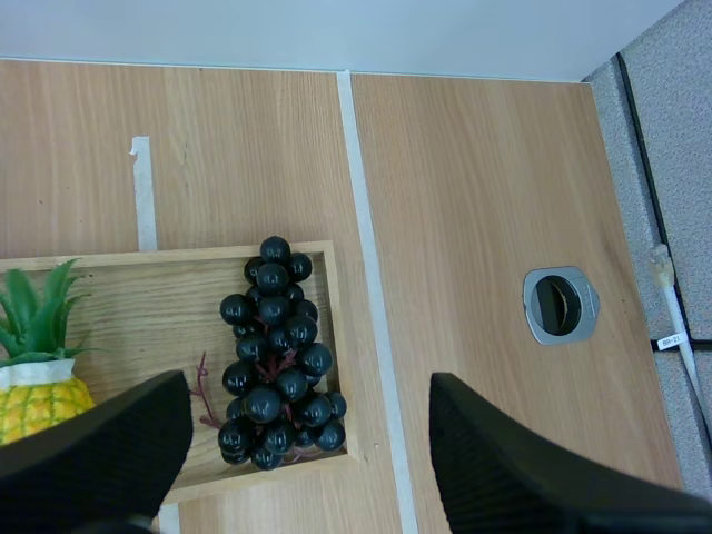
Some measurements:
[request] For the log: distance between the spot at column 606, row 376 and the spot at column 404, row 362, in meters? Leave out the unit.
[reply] 0.201
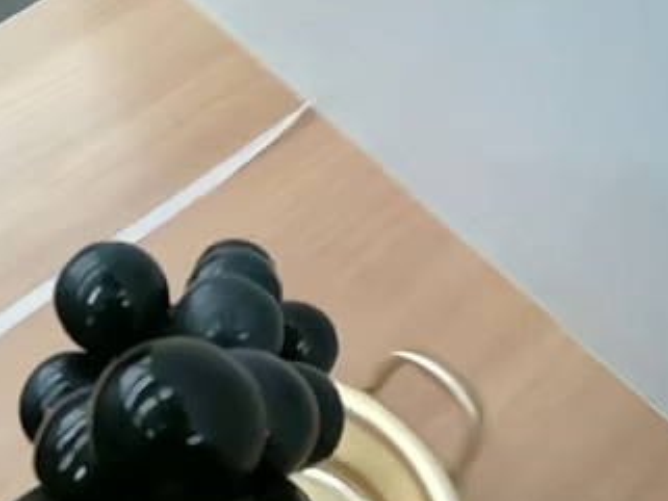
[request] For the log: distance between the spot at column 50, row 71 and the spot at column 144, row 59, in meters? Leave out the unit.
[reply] 0.067
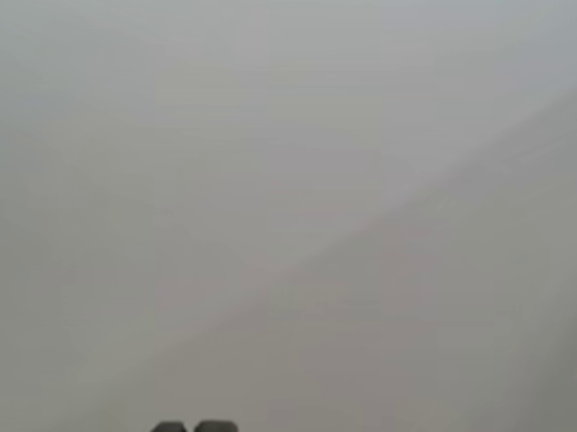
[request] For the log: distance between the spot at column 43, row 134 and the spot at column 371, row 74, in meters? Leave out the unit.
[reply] 0.158
